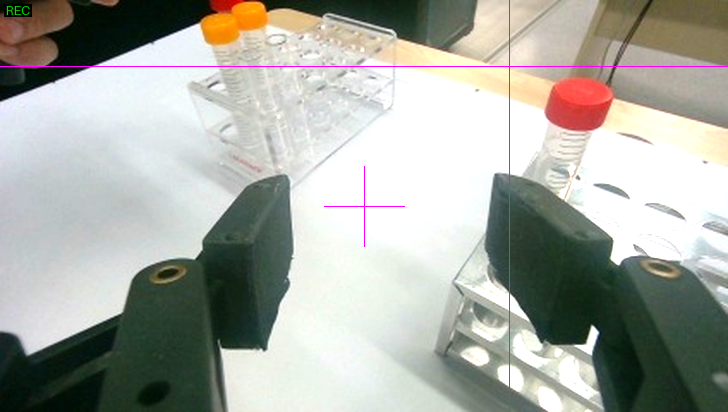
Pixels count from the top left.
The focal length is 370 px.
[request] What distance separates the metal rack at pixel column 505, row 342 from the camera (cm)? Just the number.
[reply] 16.4
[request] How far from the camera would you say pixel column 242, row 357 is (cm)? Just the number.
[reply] 20.5
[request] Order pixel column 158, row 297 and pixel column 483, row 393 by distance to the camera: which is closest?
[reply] pixel column 158, row 297
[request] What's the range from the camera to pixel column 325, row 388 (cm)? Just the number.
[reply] 19.4
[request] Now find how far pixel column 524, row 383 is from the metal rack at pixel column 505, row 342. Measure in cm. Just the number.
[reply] 3.7
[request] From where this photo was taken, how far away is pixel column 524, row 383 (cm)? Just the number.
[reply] 18.2
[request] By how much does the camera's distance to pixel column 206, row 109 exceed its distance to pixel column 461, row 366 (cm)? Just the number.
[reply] 7.1
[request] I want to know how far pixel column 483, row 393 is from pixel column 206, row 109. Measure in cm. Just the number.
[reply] 25.5
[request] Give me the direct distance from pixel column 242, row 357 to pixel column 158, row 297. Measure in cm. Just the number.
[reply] 16.2
